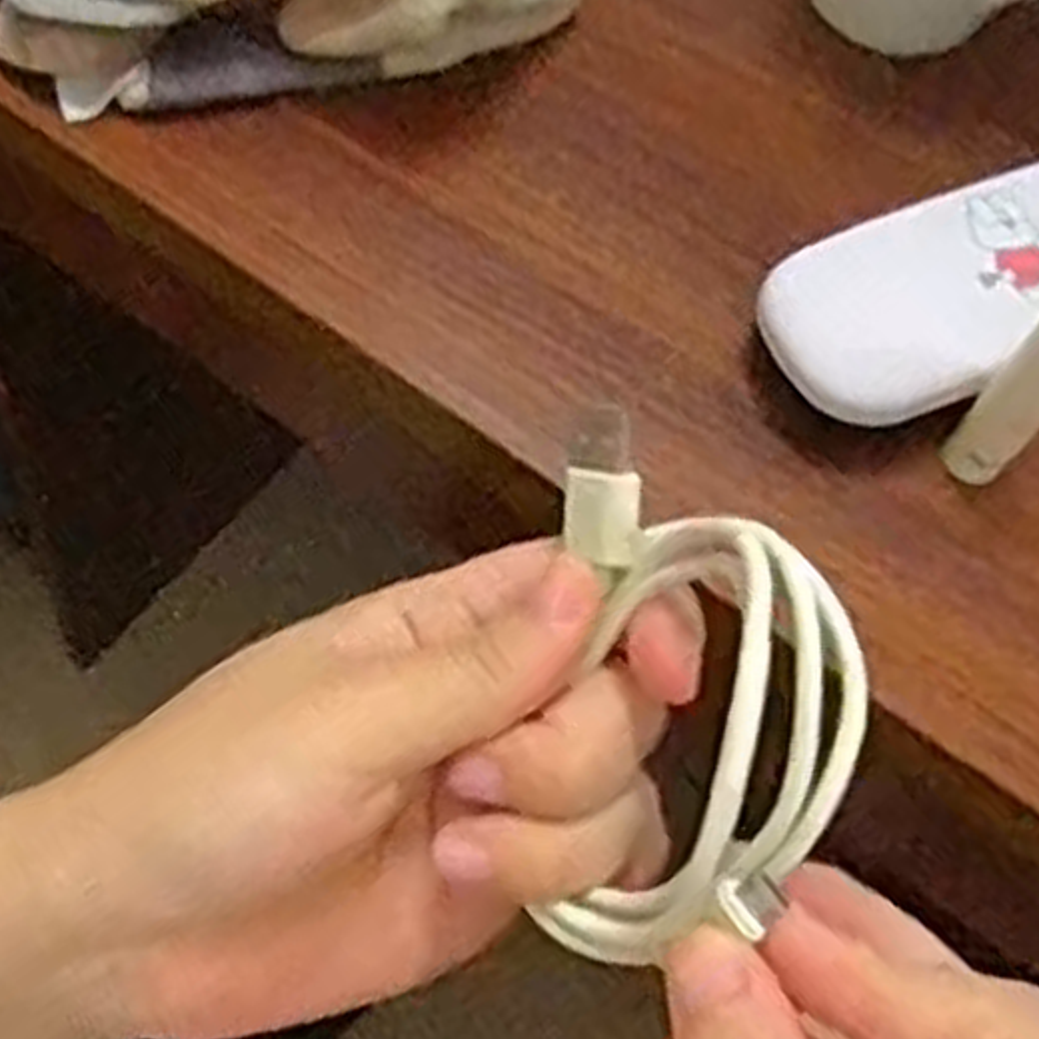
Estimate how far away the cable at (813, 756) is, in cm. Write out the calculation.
Opposite edges: (623, 414), (584, 959)
True span ≈ 9.3 cm
Span in the image = √((623 − 584)² + (959 − 414)²) = 546 px
Focal length ≈ 1470 px
Distance = focal length × true span / span in the image = 1470 × 9.3 / 546 = 25.0 cm
